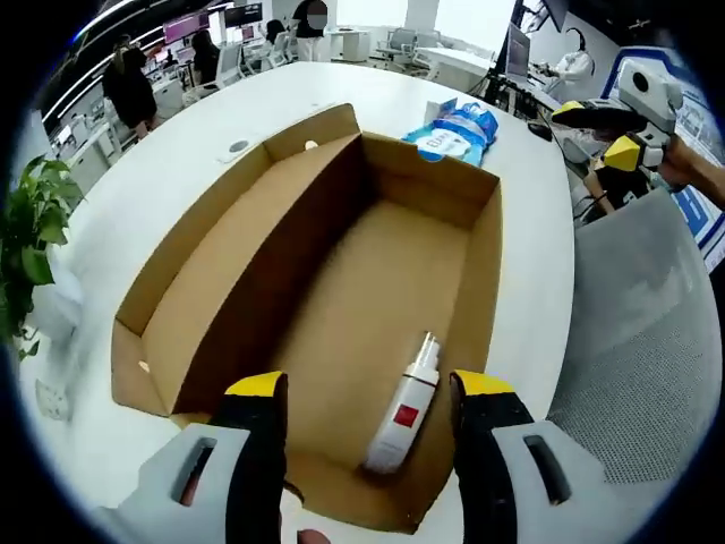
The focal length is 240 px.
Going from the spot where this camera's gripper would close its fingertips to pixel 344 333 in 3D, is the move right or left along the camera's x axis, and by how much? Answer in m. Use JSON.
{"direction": "left", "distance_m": 0.021}

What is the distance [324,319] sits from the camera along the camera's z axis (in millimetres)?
213

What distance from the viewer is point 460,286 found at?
0.231 metres

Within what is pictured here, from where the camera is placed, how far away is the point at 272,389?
0.086 metres

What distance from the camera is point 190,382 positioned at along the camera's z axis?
0.337 feet

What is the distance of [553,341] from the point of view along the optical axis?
21.3cm

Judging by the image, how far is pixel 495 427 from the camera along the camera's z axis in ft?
0.199

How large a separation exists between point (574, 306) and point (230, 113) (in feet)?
2.737

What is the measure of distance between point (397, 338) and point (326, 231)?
12.4 cm

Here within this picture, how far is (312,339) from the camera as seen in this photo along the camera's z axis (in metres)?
0.202

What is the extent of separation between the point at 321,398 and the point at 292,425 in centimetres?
3.6

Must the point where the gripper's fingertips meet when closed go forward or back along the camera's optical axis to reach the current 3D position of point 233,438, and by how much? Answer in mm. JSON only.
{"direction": "back", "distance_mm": 75}

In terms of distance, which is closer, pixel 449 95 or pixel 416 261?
pixel 416 261

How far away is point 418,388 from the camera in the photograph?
0.535ft

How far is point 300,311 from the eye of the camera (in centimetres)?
21.4

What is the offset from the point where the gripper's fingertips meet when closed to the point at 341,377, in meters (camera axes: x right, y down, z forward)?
(-0.023, 0.041, 0.063)

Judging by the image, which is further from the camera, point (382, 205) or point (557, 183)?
point (557, 183)

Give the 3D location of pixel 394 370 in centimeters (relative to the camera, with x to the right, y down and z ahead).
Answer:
(2.0, 8.6, 19.3)

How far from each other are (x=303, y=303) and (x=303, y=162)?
14.5 centimetres

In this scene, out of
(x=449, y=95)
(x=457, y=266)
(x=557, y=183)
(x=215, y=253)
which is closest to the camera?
(x=215, y=253)

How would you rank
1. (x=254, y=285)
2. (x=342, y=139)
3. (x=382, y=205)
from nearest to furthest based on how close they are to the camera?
1. (x=254, y=285)
2. (x=342, y=139)
3. (x=382, y=205)

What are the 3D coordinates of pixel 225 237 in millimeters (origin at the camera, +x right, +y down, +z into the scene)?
(-133, -30, 190)

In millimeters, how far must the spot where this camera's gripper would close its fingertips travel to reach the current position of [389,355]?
81

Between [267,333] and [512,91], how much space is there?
8.055 ft

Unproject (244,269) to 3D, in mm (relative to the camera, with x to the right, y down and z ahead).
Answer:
(-80, -1, 137)

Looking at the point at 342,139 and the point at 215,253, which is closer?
the point at 215,253

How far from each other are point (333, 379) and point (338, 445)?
0.198ft
